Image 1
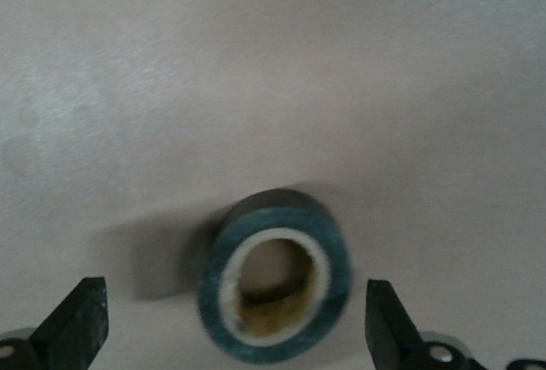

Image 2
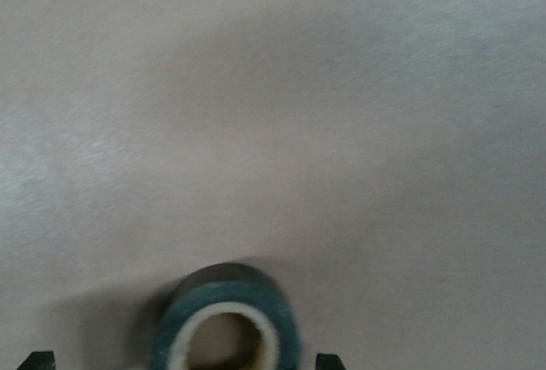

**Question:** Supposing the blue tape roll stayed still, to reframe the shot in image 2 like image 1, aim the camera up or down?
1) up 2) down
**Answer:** 2)

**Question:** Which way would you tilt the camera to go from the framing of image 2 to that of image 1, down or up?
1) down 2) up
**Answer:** 1)

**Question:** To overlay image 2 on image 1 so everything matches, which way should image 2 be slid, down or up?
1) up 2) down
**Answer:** 1)

